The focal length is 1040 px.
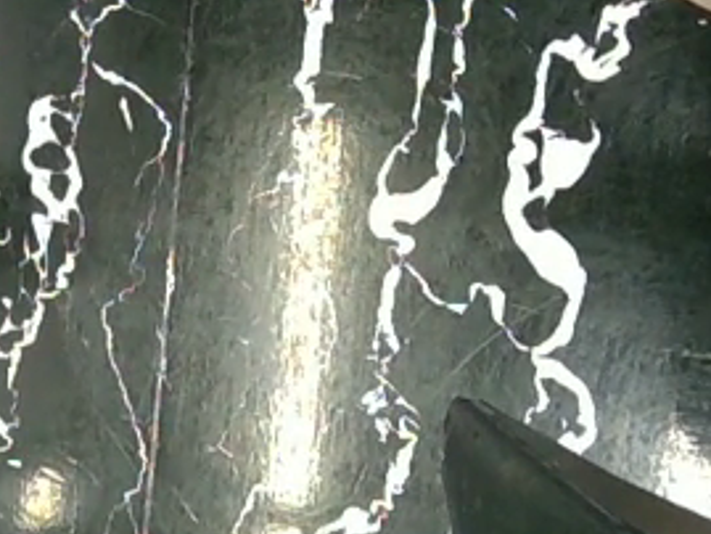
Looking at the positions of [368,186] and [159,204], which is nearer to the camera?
[368,186]

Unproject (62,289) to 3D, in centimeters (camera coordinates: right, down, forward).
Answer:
(-10.5, 0.8, 36.1)

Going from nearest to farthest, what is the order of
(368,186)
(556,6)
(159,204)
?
(556,6), (368,186), (159,204)

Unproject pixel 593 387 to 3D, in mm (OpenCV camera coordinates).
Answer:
(66, 34, 305)

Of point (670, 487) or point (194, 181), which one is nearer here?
point (670, 487)

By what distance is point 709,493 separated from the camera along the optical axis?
0.978ft

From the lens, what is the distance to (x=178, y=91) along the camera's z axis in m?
0.34

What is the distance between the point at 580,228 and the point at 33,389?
0.20m

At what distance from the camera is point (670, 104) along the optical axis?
0.29 metres

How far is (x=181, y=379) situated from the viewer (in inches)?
13.76

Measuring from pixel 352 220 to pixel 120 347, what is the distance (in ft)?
0.32

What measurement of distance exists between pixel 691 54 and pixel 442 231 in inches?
3.17

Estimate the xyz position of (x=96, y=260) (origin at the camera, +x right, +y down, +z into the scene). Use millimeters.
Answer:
(-91, -2, 355)

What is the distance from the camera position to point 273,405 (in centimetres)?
33.9

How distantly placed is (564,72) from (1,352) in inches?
8.71

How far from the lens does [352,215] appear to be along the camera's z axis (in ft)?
1.05

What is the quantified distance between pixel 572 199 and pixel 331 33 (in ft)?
0.28

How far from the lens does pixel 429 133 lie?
31.1 centimetres

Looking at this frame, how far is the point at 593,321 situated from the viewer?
303mm

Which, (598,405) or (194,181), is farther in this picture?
(194,181)

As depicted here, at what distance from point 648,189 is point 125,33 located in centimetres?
17.1

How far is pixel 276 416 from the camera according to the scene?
0.34 m

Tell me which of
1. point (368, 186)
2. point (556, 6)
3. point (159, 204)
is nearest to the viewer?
point (556, 6)
